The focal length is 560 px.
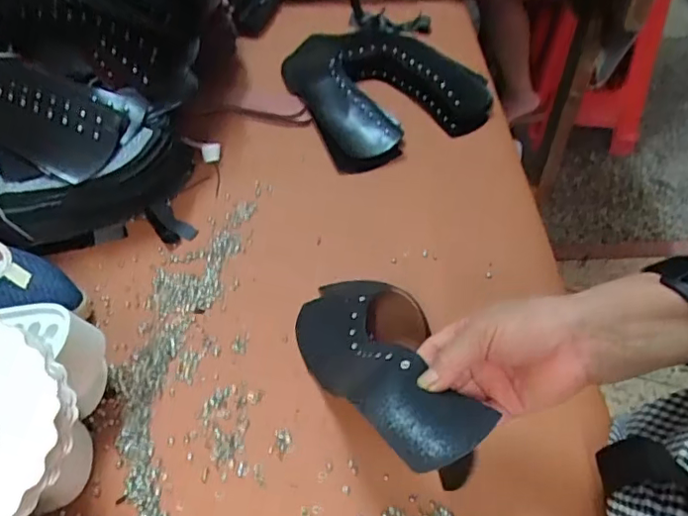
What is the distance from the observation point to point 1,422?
1.124 feet

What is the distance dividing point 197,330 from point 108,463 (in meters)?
0.142

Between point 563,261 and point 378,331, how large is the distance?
3.732ft

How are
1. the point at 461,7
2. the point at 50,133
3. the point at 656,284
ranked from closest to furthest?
the point at 656,284
the point at 50,133
the point at 461,7

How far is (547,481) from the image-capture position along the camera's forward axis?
0.427 m

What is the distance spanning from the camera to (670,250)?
1.539m

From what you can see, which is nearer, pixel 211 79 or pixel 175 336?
pixel 175 336

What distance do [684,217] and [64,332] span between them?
1.652 metres

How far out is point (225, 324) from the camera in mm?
552

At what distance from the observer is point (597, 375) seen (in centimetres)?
33.3

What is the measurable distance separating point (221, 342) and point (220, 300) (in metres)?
0.051

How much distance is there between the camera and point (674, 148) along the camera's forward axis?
1665 millimetres

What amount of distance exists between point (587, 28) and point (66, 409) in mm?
1062

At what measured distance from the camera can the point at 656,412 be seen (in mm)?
391

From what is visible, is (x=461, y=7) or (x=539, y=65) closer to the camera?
(x=461, y=7)

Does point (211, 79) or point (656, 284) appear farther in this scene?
point (211, 79)

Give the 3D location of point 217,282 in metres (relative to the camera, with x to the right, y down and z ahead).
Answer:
(-0.128, 0.025, 0.566)

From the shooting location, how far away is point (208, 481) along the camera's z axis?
0.445 meters

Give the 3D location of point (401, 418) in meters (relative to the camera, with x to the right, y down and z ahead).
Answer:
(0.035, 0.099, 0.339)

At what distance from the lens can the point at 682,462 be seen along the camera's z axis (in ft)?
1.085

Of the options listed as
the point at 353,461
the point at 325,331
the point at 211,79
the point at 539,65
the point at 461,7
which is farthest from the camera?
the point at 539,65

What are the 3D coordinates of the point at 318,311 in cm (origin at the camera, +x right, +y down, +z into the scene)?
(-2.5, 5.3, 54.5)

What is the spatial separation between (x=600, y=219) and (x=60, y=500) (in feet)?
5.087
